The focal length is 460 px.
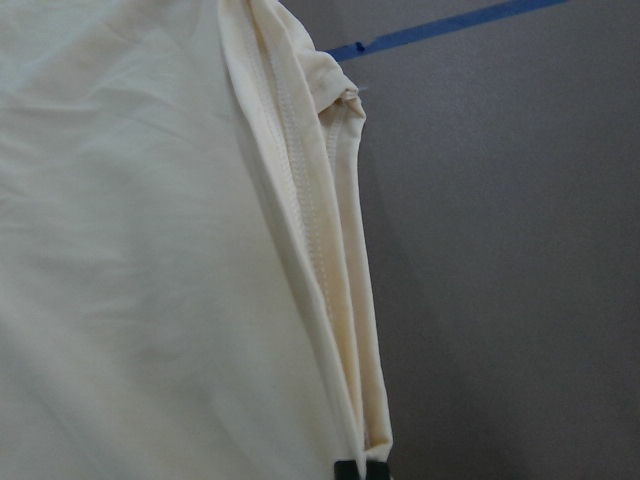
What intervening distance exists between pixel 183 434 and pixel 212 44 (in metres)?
0.209

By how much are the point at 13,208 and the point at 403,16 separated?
242 mm

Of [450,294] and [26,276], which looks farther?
[26,276]

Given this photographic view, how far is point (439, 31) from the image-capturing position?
256 millimetres

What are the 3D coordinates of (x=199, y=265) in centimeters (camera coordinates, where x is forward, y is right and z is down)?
(22.3, -5.9, 1.3)

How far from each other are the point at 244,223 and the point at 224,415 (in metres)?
0.088

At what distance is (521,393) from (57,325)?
0.688 feet

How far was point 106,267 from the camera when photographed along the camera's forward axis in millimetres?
230

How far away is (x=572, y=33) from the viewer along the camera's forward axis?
9.46 inches

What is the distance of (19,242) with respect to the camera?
24.2 centimetres

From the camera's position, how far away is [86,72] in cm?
27.8

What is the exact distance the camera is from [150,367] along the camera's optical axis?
208 millimetres

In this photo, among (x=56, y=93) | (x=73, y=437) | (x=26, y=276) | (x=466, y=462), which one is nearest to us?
(x=466, y=462)

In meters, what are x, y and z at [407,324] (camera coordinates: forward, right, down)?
(0.202, 0.038, 0.038)

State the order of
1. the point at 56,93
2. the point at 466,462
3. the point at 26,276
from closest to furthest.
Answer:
the point at 466,462 → the point at 26,276 → the point at 56,93

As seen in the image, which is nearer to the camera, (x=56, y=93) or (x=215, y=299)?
(x=215, y=299)

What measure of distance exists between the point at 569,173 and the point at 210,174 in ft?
0.571

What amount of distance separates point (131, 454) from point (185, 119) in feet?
0.549

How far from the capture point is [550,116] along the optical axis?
226 millimetres

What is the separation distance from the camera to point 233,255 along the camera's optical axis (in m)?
0.222

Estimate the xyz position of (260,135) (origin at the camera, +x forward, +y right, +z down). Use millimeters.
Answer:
(222, -29, -50)

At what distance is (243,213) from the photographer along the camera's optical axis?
0.227m

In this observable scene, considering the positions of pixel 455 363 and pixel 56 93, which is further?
pixel 56 93
